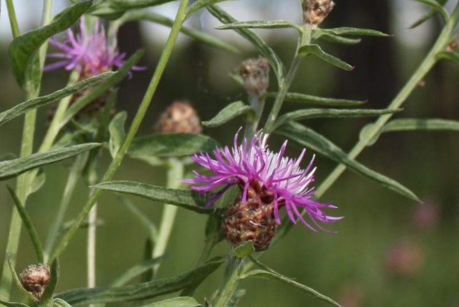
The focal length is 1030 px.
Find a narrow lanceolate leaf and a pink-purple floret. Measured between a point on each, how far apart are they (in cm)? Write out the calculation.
Narrow lanceolate leaf: pixel (338, 155), depth ≈ 25.7 cm
Pink-purple floret: pixel (265, 175), depth ≈ 23.8 cm
Difference across the image ≈ 1.9 cm
Depth difference = 25.7 - 23.8 = 1.9 cm
Distance = √(difference across the image² + depth difference²) = √(1.9² + 1.9²) = 2.7 cm
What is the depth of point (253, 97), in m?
0.268
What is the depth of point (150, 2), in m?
0.255
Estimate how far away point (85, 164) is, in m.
0.295
